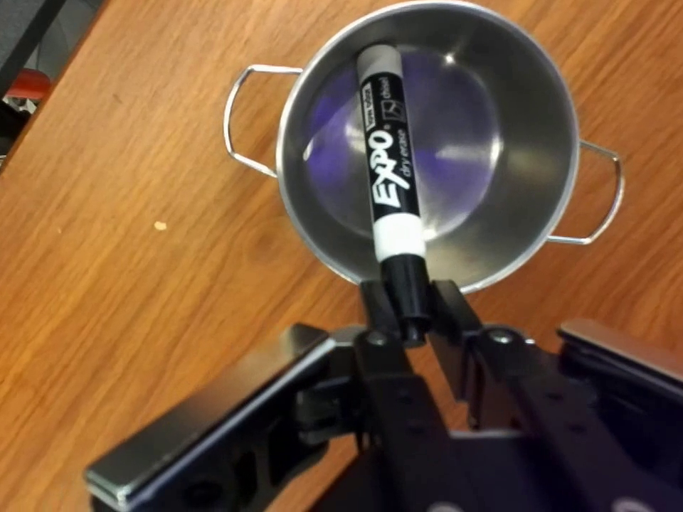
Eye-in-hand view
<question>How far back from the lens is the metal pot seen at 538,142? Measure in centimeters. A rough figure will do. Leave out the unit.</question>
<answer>19</answer>
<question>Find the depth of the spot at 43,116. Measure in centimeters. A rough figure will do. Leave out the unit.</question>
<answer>23</answer>
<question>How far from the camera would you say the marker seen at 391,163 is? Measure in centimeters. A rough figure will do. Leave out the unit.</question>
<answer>17</answer>
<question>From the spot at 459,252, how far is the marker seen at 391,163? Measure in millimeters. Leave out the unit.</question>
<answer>55</answer>
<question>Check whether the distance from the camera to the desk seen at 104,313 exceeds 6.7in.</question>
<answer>Yes</answer>
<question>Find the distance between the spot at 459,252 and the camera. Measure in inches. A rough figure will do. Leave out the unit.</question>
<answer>8</answer>
